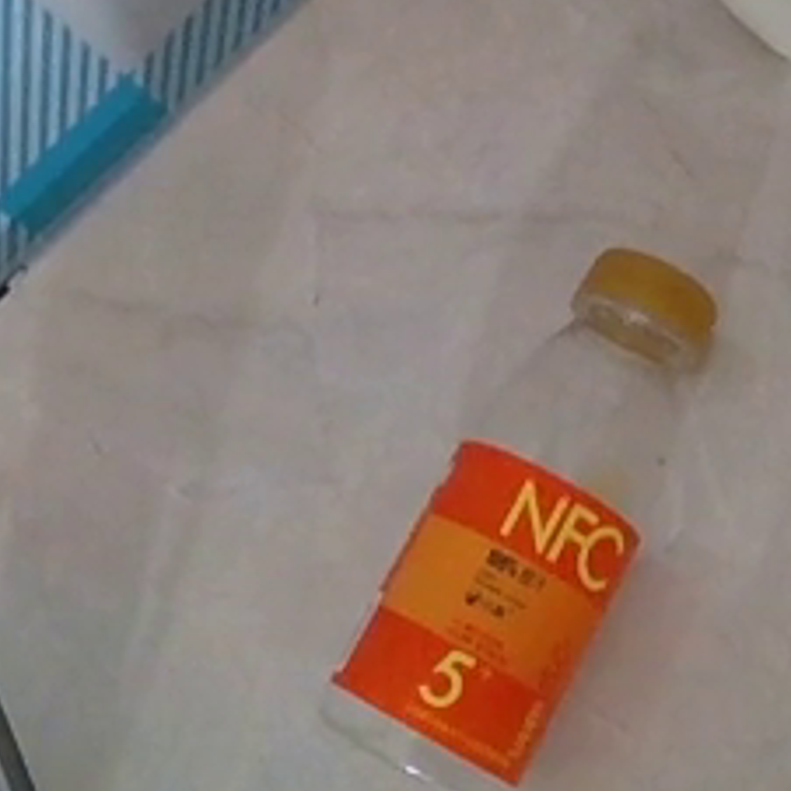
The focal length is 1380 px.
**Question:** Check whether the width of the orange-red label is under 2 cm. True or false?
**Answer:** False

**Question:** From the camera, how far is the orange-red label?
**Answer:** Its depth is about 35.8 cm.

